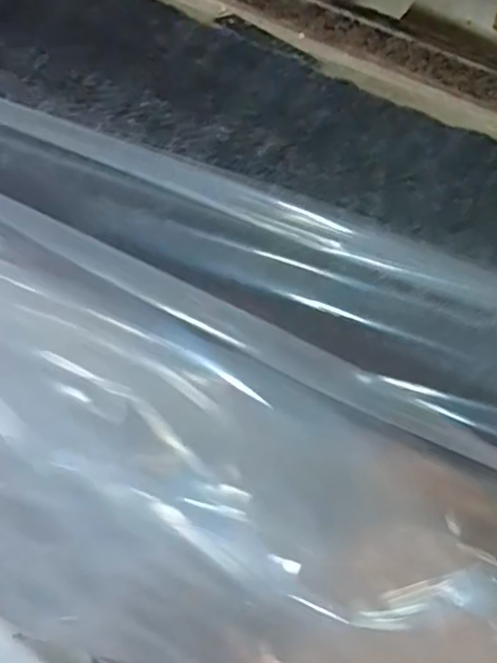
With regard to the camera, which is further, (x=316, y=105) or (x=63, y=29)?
(x=63, y=29)

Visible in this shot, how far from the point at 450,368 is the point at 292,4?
32.1 centimetres

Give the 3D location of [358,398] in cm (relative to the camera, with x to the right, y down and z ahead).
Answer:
(7.2, 4.5, 35.2)

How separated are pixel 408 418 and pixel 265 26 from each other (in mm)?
352

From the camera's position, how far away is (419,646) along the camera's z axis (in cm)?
39.8

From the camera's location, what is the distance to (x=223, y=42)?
501 mm

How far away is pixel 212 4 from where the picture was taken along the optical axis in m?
0.533

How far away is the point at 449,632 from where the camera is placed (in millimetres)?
394

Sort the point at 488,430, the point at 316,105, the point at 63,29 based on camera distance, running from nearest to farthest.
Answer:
the point at 488,430
the point at 316,105
the point at 63,29

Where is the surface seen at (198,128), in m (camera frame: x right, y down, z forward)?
(-0.031, -0.142, 0.458)

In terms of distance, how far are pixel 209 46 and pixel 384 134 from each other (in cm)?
15.9

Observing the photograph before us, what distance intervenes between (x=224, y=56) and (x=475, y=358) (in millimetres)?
310

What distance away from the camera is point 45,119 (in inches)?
13.99

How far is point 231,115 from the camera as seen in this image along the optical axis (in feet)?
1.515

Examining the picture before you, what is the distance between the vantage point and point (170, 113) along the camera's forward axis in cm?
46.5

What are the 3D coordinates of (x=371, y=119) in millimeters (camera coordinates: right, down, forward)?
(97, -155, 455)

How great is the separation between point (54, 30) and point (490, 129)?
344 millimetres

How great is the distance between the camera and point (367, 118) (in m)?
0.457

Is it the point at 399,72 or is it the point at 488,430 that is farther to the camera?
the point at 399,72

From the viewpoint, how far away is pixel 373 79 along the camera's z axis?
0.472 m

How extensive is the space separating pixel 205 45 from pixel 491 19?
0.222 m

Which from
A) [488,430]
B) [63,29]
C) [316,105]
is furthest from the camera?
[63,29]
